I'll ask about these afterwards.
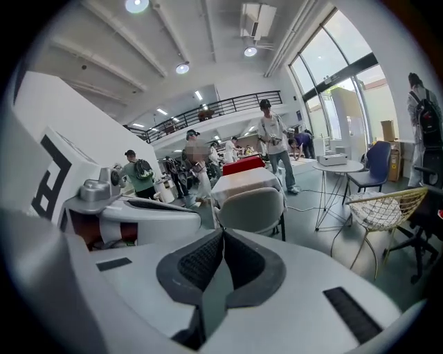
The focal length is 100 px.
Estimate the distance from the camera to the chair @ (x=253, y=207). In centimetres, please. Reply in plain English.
Measured from the camera, the chair @ (x=253, y=207) is 47 cm away.
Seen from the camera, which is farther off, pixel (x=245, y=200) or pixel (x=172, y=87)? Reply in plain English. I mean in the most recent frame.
Checking pixel (x=245, y=200) against pixel (x=172, y=87), the farther from the camera turns out to be pixel (x=172, y=87).
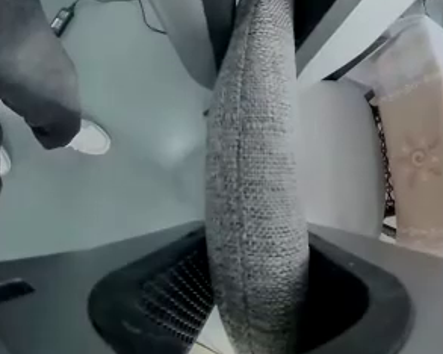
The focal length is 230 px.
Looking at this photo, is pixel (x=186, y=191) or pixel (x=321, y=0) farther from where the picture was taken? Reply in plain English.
Of the pair pixel (x=186, y=191) and pixel (x=321, y=0), the one farther out is pixel (x=186, y=191).
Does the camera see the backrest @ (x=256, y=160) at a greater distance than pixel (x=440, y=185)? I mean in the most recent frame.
Nope.
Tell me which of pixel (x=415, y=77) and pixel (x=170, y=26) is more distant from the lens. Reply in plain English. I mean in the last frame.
Of pixel (x=415, y=77) and pixel (x=170, y=26), the camera is farther from pixel (x=415, y=77).
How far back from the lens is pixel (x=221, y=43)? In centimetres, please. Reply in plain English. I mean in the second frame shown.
The range from the camera to pixel (x=221, y=43) is 7 cm.
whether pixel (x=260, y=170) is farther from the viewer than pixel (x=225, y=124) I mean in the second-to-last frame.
Nope.
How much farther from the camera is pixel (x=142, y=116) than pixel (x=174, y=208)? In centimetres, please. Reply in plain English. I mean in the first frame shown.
Pixel (x=142, y=116) is more remote from the camera than pixel (x=174, y=208) by 398 cm.
